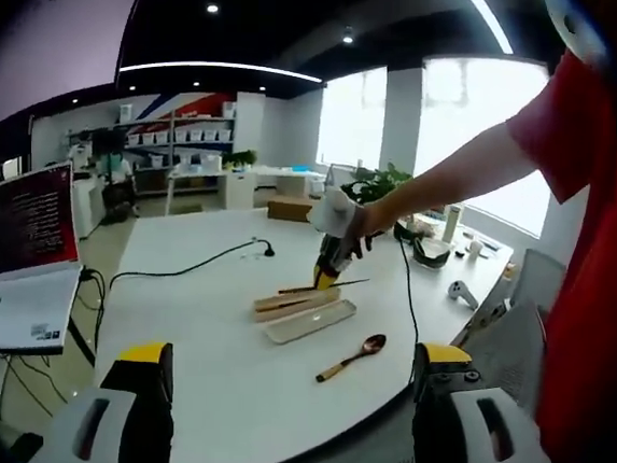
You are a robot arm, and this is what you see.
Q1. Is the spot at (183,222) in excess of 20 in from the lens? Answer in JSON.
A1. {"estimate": true}

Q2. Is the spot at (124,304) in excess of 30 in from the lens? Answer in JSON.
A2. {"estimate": false}

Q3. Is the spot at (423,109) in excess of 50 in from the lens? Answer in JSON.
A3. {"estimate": true}

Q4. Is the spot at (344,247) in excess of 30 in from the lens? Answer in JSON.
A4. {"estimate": false}

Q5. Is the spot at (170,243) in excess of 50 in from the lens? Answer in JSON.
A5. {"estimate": false}

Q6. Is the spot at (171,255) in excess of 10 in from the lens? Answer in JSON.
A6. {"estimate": true}

